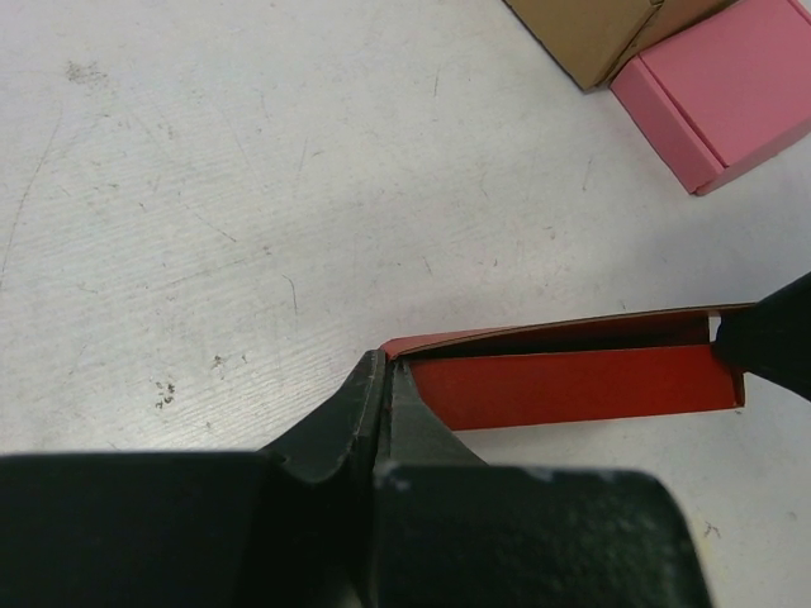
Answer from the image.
To be in the horizontal centre of the wrist-camera image, the small pink box near (719, 95) would need to be nudged to the left.
For the paper box near (649, 364) to be centred across the width of the image, it must move to the left.
Toward the small pink box near (719, 95), the paper box near (649, 364) must move in the image in this vertical direction: up.
the paper box near (649, 364) is the destination; in depth from the camera, the small pink box near (719, 95) goes closer
